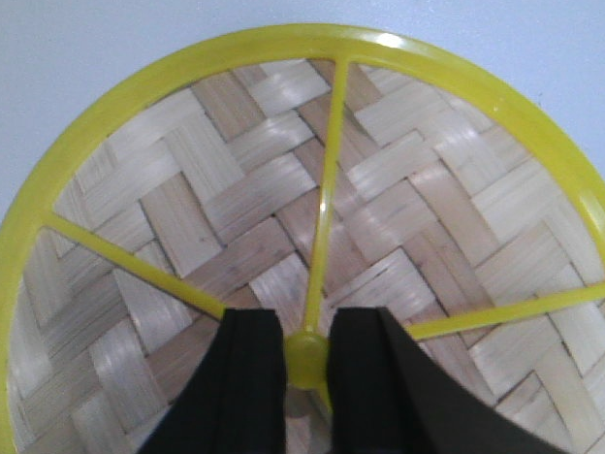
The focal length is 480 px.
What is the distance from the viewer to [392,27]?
325 mm

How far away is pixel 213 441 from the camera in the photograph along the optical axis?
74mm

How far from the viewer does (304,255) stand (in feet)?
0.474

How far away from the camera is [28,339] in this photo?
147 millimetres

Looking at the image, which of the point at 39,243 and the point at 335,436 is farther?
the point at 39,243

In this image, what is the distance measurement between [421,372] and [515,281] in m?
0.077

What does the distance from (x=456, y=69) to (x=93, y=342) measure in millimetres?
148

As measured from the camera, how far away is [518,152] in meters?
0.166

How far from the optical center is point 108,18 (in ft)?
1.068

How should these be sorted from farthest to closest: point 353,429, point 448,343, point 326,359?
point 448,343, point 326,359, point 353,429

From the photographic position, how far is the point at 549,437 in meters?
0.138

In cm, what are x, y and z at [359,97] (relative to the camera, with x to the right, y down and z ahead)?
(1.9, -4.5, 16.3)

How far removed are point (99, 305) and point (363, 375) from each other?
0.089 metres

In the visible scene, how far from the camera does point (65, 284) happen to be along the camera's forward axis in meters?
0.149

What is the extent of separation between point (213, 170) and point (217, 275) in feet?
0.113

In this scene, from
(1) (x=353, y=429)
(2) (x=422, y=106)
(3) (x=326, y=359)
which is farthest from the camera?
(2) (x=422, y=106)

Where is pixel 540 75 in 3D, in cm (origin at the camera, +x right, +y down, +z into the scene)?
(15.8, -10.1, 31.8)

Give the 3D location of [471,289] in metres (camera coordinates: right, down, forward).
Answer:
(0.051, 0.019, 0.146)

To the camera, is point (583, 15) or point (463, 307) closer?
point (463, 307)

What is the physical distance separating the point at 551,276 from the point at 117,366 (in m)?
0.134

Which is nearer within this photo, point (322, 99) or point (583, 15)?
point (322, 99)

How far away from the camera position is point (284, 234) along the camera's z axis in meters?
0.147

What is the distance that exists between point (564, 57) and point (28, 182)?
327 millimetres
